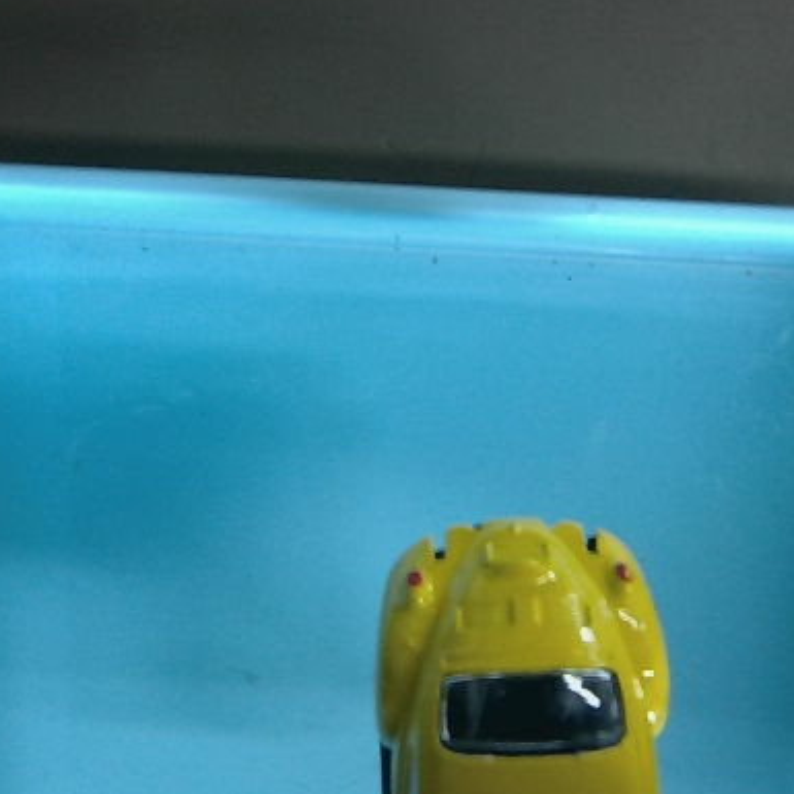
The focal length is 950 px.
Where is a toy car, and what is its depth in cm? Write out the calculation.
Position in the image: (524, 660)
Opposite edges: (378, 687), (669, 687)
Size in pixels = 669 - 378 = 291 px
Physical size ≈ 4.5 cm
Distance from the camera = focal length × physical size / size in pixels = 950 × 4.5 / 291 = 14.7 cm
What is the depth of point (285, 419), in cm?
25.8
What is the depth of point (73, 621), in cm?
26.3
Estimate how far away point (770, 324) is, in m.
0.255
